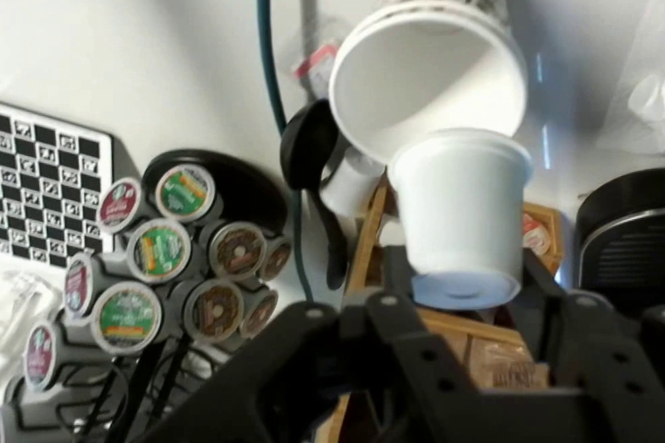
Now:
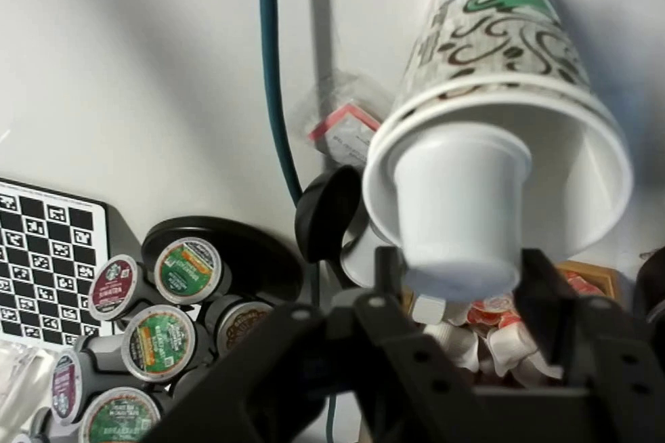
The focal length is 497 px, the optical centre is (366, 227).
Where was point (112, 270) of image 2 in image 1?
[118, 191]
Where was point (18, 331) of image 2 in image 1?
[26, 254]
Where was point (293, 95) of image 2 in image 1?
[282, 33]
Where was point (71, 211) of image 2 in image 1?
[80, 140]
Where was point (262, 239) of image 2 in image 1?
[249, 170]
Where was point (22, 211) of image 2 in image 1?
[35, 138]
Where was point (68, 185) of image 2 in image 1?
[78, 115]
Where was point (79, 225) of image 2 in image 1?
[87, 153]
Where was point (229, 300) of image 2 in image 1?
[220, 222]
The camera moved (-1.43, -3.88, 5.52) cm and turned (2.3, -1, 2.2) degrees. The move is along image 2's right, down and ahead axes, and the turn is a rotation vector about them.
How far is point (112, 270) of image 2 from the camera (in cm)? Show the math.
In image 1: (118, 191)
Lens distortion: small
Without the rotation = (118, 191) rotated by (-2.3, 1, -2.2) degrees = (128, 220)
Disparity in y = 220 − 270 = -50 px
Pixels from centre = 220 − 227 = -7 px
Depth = (focal length × move down − pixels from centre × move ahead) / disparity = (497 × (-3.88) − (-7) × 5.52) / (-50) = (-1928.36 − (-38.64)) / (-50) = -1889.72 / (-50) = 37.8 cm
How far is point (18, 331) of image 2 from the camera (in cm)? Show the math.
In image 1: (26, 254)
Lens distortion: small
Without the rotation = (26, 254) rotated by (-2.3, 1, -2.2) degrees = (39, 286)
Disparity in y = 286 − 331 = -45 px
Pixels from centre = 286 − 227 = 59 px
Depth = (focal length × move down − pixels from centre × move ahead) / disparity = (497 × (-3.88) − 59 × 5.52) / (-45) = (-1928.36 − 325.68) / (-45) = -2254.04 / (-45) = 50.1 cm
